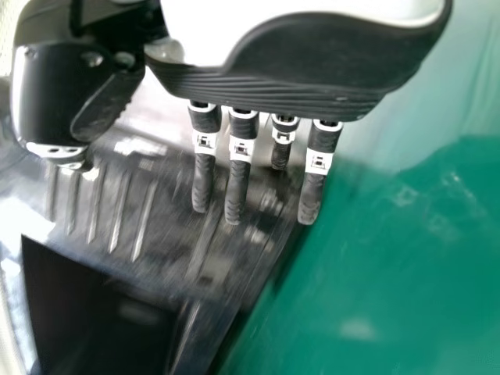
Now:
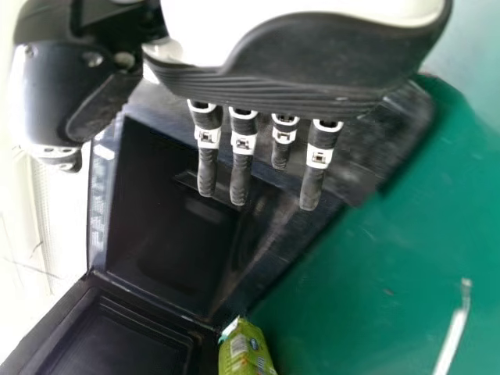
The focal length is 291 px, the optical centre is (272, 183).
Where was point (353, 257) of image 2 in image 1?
[254, 363]
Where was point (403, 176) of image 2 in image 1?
[288, 272]
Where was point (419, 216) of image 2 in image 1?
[299, 319]
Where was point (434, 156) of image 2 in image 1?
[311, 250]
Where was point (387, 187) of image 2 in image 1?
[277, 285]
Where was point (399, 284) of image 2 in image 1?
out of view
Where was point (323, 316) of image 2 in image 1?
out of view
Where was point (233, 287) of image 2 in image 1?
out of view
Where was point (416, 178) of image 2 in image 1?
[297, 275]
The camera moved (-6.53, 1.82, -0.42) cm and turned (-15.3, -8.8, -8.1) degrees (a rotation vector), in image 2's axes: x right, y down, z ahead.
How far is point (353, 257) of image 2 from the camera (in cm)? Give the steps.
Match in image 1: (254, 363)
Lens distortion: too large to triangulate
Depth ≈ 24.0 cm
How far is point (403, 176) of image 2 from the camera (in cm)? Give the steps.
Match in image 1: (288, 272)
Lens distortion: too large to triangulate
Depth ≈ 21.9 cm
